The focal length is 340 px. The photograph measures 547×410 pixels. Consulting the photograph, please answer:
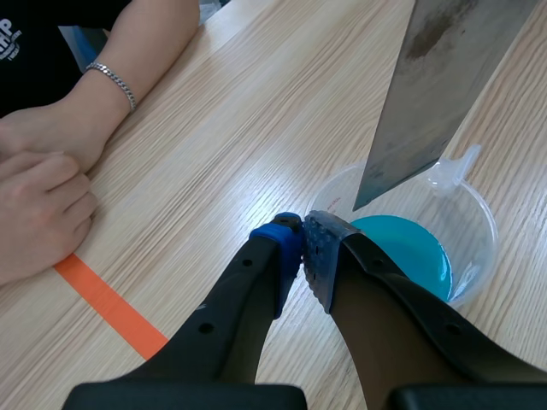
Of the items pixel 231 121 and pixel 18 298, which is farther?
pixel 231 121

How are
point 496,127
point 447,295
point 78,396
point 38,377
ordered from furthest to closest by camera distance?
point 496,127, point 38,377, point 447,295, point 78,396

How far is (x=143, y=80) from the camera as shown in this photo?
398mm

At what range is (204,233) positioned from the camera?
29.1 centimetres

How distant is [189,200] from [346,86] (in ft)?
0.677

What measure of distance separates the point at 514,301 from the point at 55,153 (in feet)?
1.285

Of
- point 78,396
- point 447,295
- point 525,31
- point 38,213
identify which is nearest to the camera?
point 78,396

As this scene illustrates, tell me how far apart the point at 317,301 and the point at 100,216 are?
0.733 feet

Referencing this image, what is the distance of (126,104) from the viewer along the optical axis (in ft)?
1.255

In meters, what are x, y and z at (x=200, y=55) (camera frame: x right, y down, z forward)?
(-0.101, -0.209, 0.447)

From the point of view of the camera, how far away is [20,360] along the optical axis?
0.257 meters

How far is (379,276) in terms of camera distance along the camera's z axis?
78 mm

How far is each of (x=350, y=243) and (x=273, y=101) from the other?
31.2cm

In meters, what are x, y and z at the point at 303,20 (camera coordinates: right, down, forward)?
(0.038, -0.257, 0.448)

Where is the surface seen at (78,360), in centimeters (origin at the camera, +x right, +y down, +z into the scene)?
(-14.8, 11.2, 24.9)

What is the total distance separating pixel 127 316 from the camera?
261 millimetres

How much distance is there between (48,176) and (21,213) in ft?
0.120

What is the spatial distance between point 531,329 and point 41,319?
14.12 inches

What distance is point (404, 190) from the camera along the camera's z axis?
0.698 feet

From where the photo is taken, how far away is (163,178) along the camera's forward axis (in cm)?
33.5

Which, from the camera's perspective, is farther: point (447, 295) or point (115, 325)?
point (115, 325)

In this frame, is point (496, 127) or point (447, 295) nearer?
point (447, 295)

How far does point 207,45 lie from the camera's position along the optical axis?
458mm
